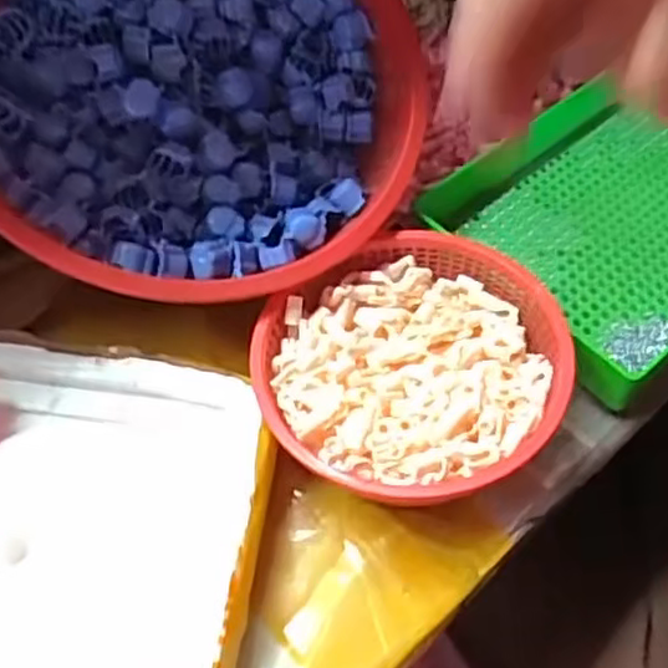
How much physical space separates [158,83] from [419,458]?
0.210 meters

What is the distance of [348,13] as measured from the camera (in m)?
0.413

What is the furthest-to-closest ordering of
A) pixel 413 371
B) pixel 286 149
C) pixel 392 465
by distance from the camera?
pixel 286 149
pixel 413 371
pixel 392 465

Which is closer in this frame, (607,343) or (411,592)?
(411,592)

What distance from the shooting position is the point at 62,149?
0.372m

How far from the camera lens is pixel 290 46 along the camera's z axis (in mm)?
419

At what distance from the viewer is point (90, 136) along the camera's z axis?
0.382m

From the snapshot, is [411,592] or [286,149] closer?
[411,592]

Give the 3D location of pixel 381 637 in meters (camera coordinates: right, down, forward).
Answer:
(0.019, 0.122, 0.320)

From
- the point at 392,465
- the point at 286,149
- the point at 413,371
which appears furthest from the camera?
the point at 286,149

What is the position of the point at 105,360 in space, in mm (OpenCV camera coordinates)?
(-98, 12, 362)

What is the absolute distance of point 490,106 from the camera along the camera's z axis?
191 millimetres

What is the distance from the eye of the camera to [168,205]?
385mm

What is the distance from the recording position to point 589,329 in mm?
394

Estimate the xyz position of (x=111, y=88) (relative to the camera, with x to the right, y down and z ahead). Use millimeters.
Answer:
(-100, -111, 383)

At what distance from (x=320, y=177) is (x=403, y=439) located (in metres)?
0.147

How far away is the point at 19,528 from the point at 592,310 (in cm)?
27.8

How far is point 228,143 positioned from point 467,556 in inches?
8.51

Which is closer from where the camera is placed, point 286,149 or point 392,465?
point 392,465

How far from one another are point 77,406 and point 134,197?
96mm

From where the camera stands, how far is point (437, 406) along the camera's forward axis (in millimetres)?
339

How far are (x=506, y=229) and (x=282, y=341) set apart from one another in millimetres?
146

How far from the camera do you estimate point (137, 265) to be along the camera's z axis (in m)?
0.363
